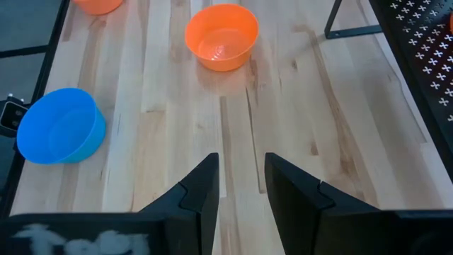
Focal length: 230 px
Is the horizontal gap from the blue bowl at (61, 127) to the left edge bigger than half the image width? no
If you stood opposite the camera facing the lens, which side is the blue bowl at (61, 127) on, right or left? right
